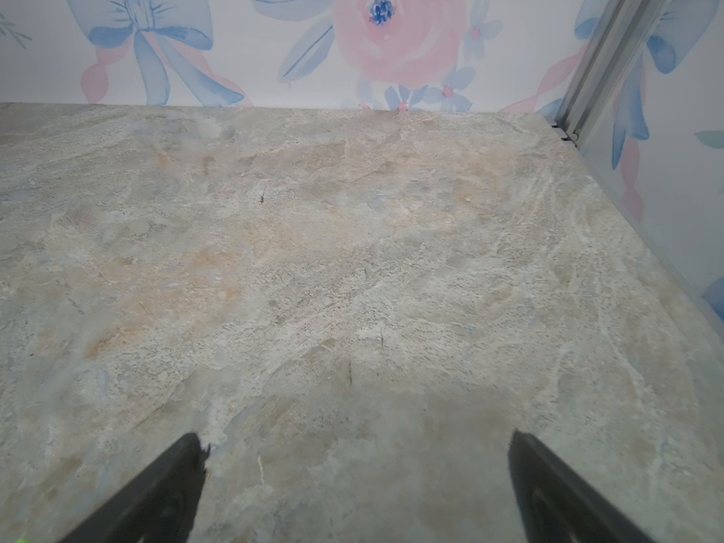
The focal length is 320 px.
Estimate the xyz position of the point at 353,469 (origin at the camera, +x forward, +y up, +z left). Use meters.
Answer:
(0.154, -0.088, 0.004)

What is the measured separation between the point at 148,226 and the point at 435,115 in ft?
1.02

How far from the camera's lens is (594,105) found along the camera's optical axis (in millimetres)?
386

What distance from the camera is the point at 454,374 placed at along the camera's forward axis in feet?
0.61

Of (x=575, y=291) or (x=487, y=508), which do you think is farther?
(x=575, y=291)

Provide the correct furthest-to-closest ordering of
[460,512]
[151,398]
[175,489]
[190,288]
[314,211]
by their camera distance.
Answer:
[314,211] > [190,288] > [151,398] > [460,512] > [175,489]

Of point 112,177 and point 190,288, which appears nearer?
point 190,288

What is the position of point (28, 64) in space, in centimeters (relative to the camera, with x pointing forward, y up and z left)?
(35.6, 22.2, 38.1)

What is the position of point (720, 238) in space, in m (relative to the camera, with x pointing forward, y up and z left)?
(0.271, 0.026, -0.297)

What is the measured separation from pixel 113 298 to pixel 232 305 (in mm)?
77

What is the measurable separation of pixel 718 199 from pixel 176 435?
0.42m

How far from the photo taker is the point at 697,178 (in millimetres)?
287

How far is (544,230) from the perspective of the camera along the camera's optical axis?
0.859ft

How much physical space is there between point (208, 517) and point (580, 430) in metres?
0.18

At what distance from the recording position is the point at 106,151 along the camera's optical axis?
1.000 feet

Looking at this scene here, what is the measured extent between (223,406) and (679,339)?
0.904 feet

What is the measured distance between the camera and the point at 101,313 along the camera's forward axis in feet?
0.65

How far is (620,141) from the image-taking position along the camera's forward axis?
1.197 ft

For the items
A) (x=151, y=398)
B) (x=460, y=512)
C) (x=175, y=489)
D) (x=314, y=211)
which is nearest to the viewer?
(x=175, y=489)

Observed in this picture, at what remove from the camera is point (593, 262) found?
243mm

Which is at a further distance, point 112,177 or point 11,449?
point 112,177

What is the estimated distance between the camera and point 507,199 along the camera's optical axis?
28.4 cm

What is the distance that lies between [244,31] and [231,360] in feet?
1.12
